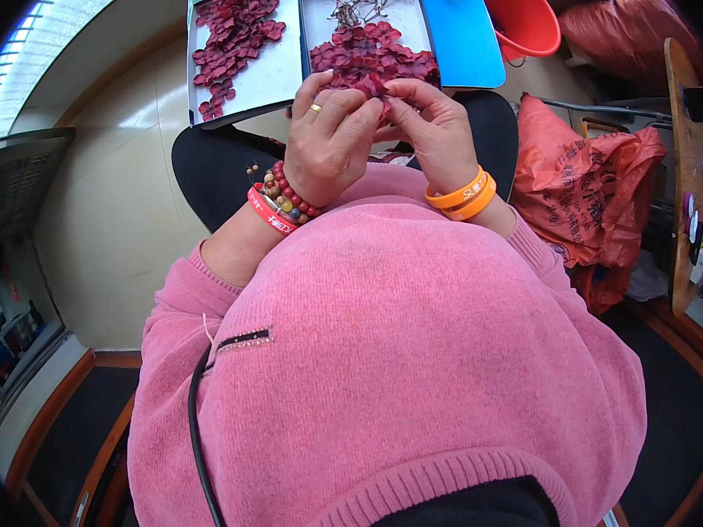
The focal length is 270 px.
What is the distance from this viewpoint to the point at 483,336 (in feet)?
0.439

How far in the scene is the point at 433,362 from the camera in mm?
136

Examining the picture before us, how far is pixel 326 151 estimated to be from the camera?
0.191 meters

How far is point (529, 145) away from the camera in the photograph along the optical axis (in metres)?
0.551

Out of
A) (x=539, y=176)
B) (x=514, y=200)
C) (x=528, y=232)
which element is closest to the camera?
(x=528, y=232)

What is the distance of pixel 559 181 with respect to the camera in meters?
0.474

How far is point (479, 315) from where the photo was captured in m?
0.138

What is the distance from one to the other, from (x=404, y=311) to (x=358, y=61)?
0.397 metres

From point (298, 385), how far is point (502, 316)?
0.379 ft

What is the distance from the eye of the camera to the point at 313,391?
11.7 cm

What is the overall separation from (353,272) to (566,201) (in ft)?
2.355

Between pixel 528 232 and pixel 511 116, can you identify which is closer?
pixel 528 232

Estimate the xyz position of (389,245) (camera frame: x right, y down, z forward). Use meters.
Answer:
(0.023, -0.011, 0.159)

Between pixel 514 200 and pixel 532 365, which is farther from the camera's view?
pixel 514 200

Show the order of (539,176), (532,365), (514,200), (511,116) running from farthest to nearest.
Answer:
(514,200) → (539,176) → (511,116) → (532,365)

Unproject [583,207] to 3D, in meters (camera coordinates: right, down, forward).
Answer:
(0.658, -0.162, 0.539)

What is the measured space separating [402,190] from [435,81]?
24.9cm

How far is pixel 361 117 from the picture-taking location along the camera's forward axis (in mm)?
180

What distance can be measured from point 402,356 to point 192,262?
0.755 feet

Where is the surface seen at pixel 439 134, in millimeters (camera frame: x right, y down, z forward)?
(72, -107, 196)

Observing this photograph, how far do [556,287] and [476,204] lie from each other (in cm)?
14.6

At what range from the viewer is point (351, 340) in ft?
0.429
